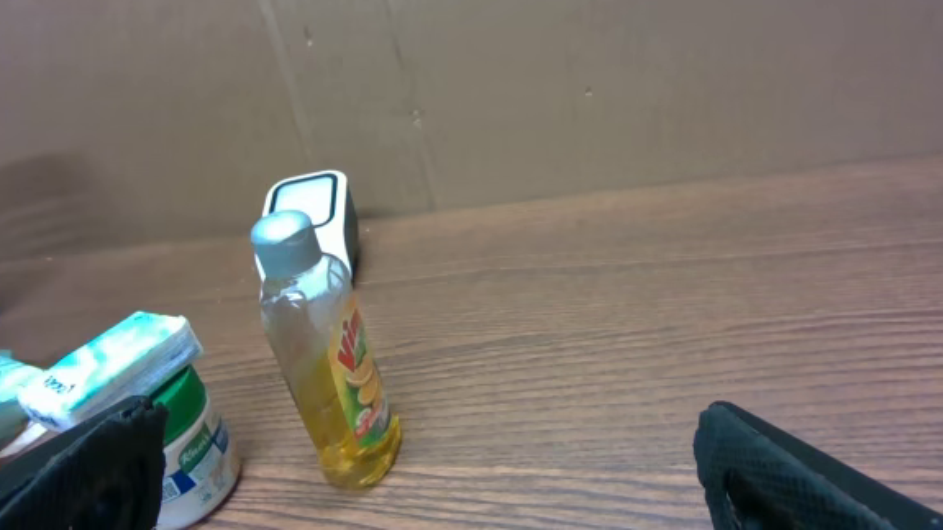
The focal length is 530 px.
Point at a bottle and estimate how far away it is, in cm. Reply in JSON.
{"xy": [310, 315], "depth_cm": 26.2}
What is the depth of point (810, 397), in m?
0.302
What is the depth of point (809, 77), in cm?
51.4
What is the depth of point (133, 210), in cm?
75.4
